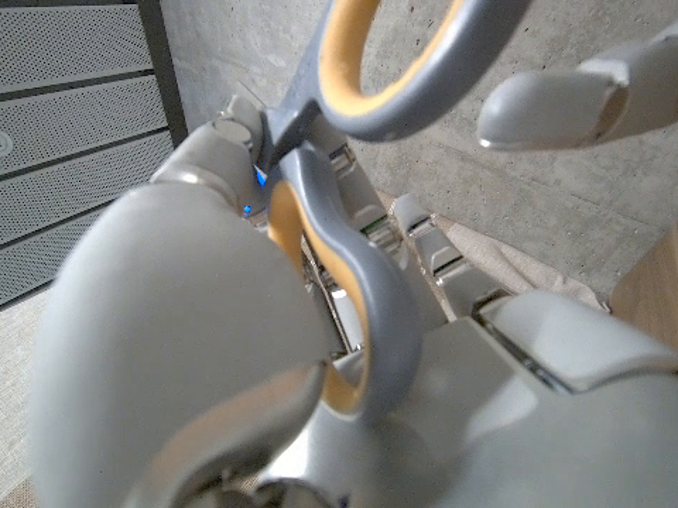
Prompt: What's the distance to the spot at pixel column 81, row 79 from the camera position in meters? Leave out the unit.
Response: 1.029

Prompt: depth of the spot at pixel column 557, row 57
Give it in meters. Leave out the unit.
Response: 0.580

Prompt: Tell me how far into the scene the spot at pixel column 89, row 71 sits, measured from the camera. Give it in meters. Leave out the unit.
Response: 1.039

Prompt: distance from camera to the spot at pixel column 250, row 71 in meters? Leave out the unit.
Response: 1.019

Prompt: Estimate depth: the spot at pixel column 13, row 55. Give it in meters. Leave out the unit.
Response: 0.888

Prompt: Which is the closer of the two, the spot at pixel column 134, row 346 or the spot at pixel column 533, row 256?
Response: spot at pixel column 134, row 346

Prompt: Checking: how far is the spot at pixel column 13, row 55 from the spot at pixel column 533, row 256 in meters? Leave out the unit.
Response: 1.488

